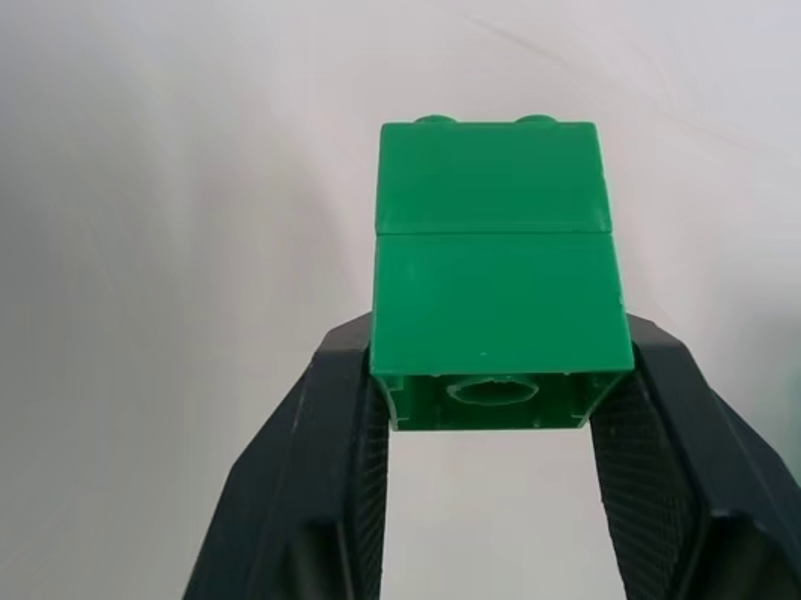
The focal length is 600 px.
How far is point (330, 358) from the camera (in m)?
0.076
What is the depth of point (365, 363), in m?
0.077
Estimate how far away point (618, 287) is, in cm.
7.6
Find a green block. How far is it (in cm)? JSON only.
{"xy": [493, 272], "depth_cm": 7.7}
